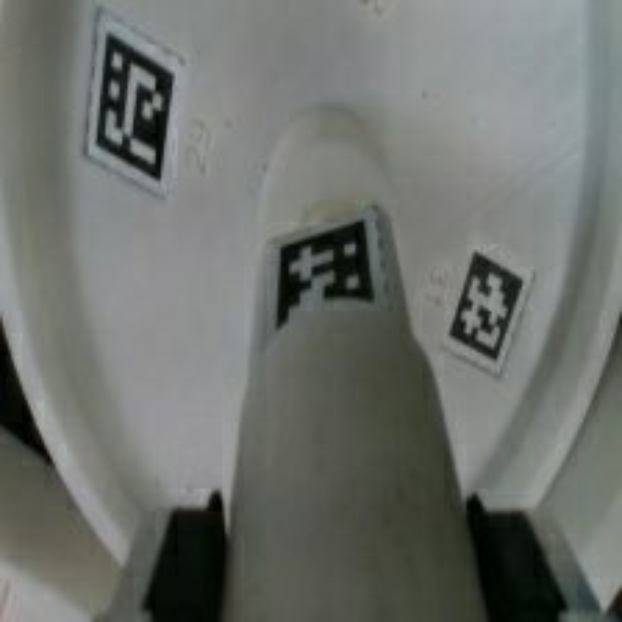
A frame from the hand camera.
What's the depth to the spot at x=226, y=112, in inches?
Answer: Roughly 5.3 inches
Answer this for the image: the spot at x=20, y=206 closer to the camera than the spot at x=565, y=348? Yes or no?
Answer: Yes
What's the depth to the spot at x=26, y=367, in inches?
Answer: Roughly 5.4 inches
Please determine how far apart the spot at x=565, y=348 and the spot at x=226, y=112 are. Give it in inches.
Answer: Roughly 5.1 inches
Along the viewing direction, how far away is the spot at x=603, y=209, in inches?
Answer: Roughly 5.8 inches
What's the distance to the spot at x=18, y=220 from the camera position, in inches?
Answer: Roughly 5.1 inches
